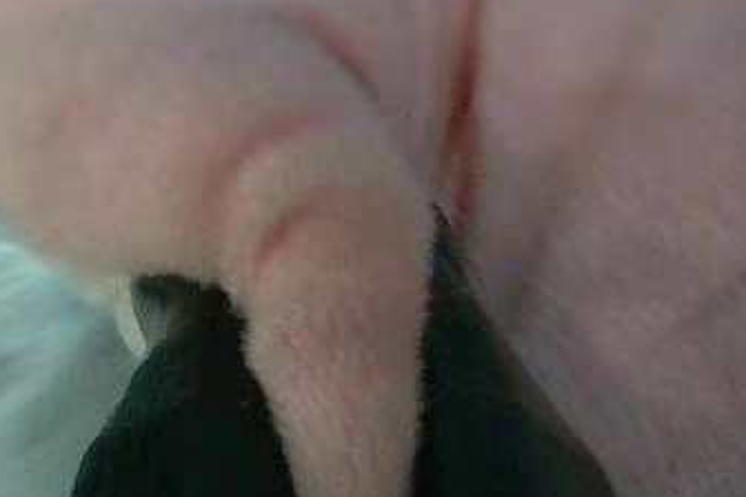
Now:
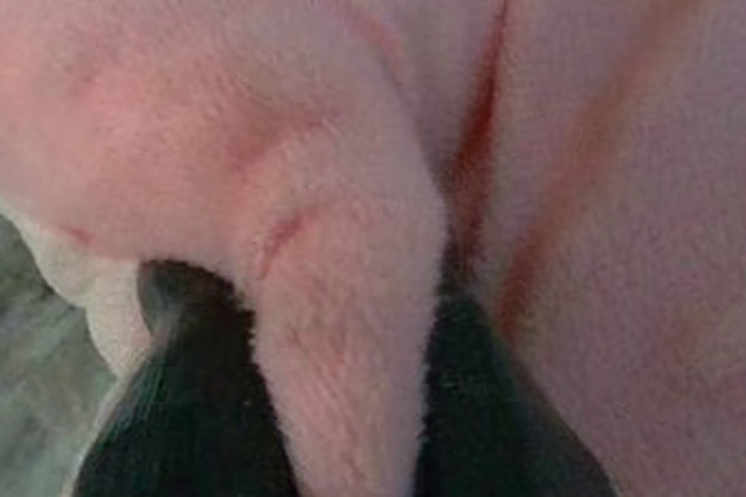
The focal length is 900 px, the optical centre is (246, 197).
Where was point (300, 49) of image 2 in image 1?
moved
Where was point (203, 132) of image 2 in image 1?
moved
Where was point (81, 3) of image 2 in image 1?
moved
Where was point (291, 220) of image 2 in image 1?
moved
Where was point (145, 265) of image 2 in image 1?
moved
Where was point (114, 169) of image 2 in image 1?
moved
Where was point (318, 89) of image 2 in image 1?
moved
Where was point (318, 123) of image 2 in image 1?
moved
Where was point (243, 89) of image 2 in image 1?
moved
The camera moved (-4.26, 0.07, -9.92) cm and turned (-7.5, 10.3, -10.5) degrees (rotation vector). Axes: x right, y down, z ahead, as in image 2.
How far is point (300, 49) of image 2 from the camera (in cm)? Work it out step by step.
In image 1: it moved, so can't triangulate
Depth ≈ 7.1 cm
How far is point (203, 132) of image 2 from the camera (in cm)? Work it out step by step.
In image 1: it moved, so can't triangulate
Depth ≈ 6.8 cm
